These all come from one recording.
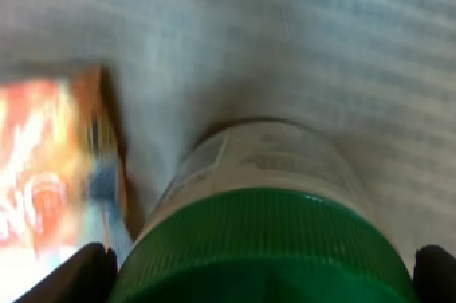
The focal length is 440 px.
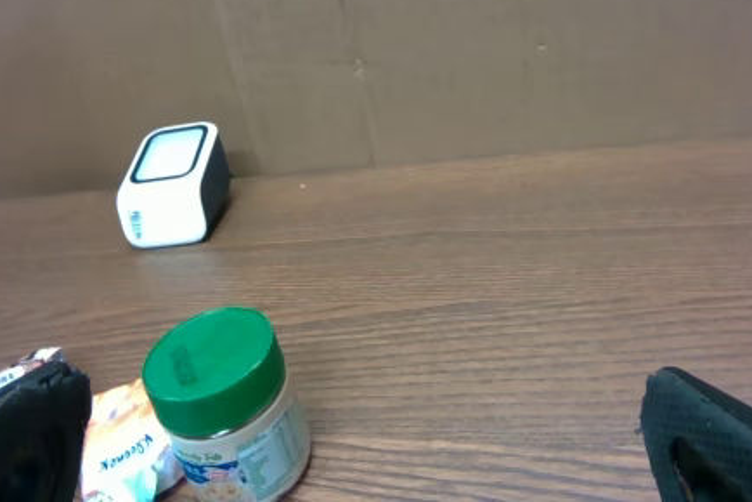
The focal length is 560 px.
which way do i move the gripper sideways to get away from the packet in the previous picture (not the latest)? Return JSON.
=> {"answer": "right"}
